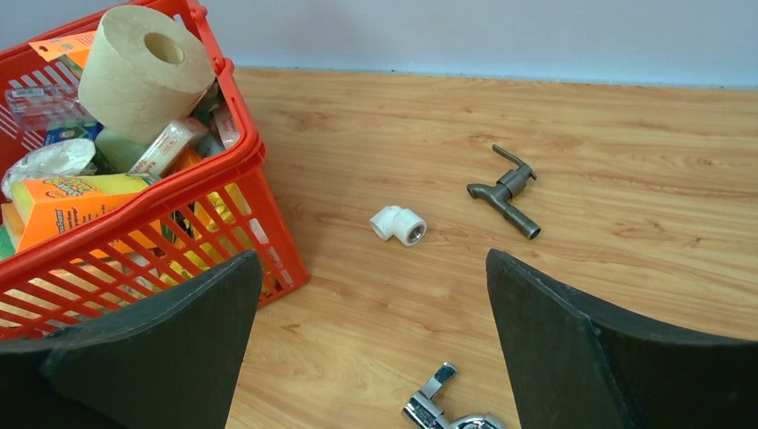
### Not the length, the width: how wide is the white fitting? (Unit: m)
0.035 meters

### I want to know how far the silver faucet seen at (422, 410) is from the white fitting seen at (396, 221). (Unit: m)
0.210 meters

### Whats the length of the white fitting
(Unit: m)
0.070 meters

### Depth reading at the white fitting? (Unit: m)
0.469 meters

